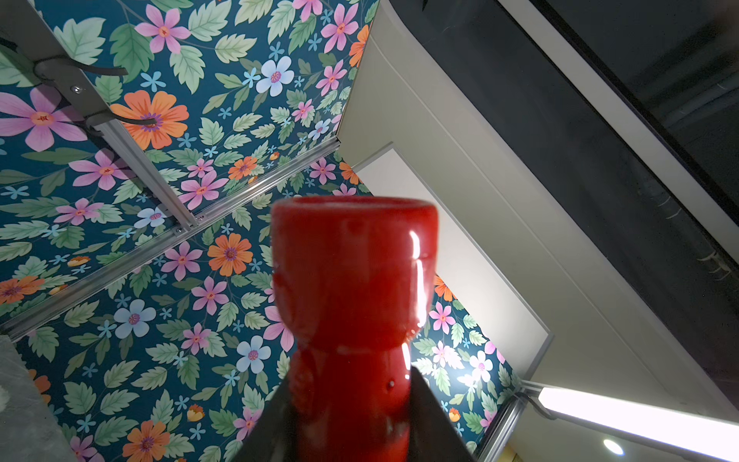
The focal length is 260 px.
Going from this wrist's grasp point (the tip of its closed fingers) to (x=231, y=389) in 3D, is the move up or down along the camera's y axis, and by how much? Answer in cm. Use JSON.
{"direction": "down", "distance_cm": 33.6}

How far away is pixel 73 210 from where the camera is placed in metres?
0.466

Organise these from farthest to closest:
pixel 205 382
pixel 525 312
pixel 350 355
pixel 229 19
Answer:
pixel 525 312 → pixel 205 382 → pixel 229 19 → pixel 350 355

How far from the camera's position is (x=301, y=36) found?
47.5 centimetres

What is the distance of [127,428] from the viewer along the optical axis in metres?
0.609

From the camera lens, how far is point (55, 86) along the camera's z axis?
0.264m

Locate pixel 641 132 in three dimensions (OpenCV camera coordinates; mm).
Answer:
(1237, -410, 1122)

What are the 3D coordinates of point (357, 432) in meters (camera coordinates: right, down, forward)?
(0.000, 0.050, 0.069)

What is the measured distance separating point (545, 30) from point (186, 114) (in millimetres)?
1464

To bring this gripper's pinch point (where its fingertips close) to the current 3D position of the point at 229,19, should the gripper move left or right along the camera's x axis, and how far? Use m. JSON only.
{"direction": "left", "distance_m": 0.185}

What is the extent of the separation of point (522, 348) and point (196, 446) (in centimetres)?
111.5

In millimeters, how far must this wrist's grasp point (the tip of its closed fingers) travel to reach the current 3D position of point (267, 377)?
737

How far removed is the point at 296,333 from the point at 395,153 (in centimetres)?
111.2

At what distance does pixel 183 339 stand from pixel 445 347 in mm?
779

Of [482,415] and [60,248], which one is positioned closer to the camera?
[60,248]

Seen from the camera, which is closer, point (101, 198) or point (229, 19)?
point (229, 19)

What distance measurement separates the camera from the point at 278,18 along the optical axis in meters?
0.421

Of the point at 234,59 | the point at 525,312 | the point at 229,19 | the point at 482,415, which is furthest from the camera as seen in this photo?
the point at 525,312

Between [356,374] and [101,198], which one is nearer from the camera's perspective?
[356,374]

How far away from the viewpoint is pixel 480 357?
2.903ft

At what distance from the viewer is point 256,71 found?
477mm

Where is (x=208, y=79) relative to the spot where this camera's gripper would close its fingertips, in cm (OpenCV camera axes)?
(-24.9, -28.9, 33.5)

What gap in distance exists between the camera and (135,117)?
405mm

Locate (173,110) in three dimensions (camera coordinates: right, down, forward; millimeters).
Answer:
(-310, -193, 435)

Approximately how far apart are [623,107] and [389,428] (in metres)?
1.639

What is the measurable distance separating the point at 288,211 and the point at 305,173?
2.832 feet

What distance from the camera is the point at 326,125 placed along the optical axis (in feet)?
2.633
